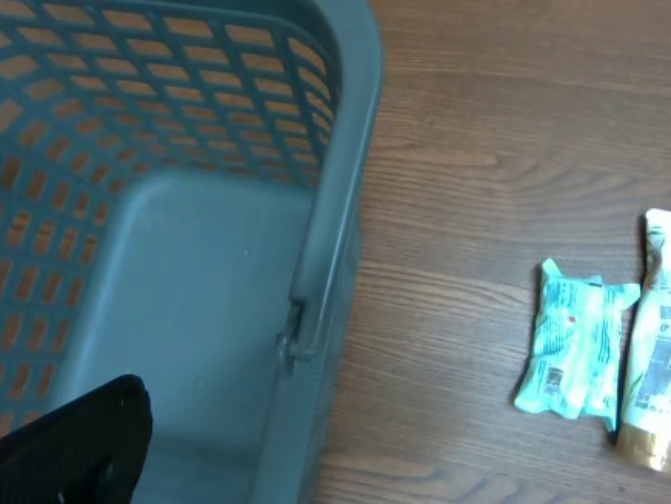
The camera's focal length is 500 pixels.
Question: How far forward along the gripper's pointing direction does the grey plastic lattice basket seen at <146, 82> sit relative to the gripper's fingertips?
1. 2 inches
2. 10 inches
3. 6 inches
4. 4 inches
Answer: 2

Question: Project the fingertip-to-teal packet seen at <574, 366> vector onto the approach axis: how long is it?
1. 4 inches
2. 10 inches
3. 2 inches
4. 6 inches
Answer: 2

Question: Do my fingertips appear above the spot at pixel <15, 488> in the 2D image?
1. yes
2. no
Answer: 1

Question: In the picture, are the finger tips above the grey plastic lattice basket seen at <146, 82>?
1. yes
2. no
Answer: 2

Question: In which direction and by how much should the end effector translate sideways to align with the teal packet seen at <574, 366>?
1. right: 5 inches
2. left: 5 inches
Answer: 1

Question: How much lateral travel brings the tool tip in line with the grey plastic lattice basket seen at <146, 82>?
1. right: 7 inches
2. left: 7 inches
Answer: 2

